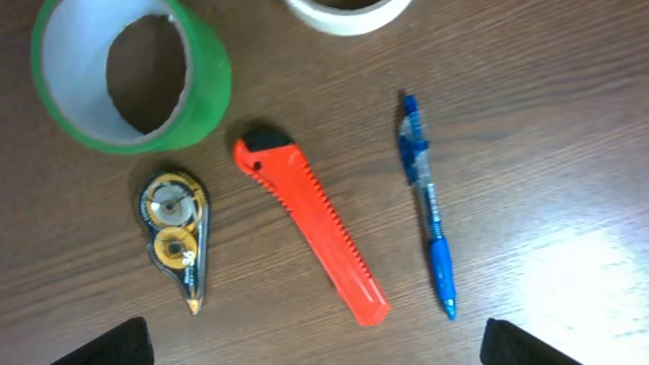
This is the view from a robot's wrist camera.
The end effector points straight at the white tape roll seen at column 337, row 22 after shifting 0.9 cm right and 7.6 cm up.
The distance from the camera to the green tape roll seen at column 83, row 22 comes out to 20.1 cm.
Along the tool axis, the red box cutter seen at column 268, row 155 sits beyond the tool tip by 14.1 cm.
